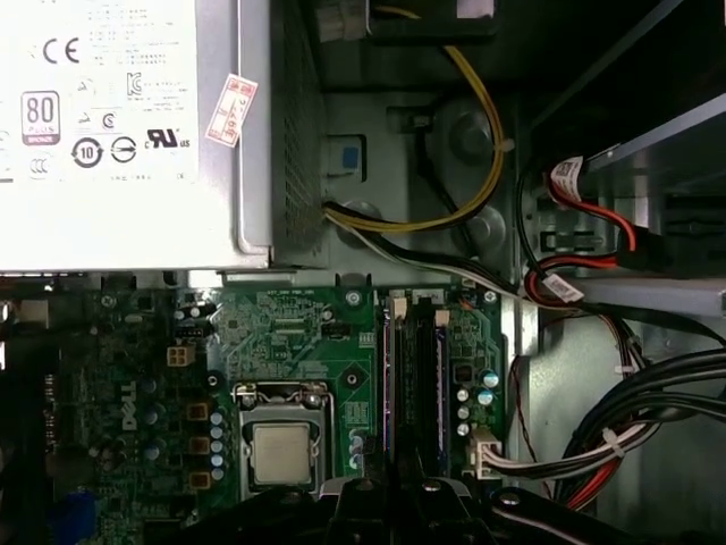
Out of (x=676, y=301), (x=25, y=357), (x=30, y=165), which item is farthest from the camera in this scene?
(x=25, y=357)

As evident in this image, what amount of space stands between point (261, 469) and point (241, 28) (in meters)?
0.21

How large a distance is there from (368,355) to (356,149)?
113mm

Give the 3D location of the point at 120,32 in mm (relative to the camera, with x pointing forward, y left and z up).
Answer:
(98, 53, 54)

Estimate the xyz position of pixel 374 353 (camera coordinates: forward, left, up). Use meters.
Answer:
(0.236, -0.007, -0.039)

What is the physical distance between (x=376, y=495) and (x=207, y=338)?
0.540ft

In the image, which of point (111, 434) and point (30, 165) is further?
point (111, 434)

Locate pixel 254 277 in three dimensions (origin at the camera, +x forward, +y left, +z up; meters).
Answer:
(0.245, 0.058, 0.001)

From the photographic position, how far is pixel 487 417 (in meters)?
0.23

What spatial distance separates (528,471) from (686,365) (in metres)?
0.08

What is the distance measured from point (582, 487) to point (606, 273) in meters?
0.09

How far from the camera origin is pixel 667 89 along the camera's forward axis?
0.13 m

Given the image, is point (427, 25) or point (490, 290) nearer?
point (427, 25)

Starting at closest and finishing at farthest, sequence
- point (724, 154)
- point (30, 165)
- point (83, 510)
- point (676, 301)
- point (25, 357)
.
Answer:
point (30, 165), point (676, 301), point (724, 154), point (25, 357), point (83, 510)

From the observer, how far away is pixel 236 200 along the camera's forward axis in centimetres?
9.8

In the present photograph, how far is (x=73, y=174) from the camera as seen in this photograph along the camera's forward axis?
99mm

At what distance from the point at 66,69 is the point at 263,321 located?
0.16m

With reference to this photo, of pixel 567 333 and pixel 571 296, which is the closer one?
pixel 571 296

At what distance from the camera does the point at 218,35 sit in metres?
0.10

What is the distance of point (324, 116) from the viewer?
24.5 cm

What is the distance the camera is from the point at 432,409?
0.23 metres

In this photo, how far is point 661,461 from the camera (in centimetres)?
25.8

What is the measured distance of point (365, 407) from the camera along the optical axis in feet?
0.79
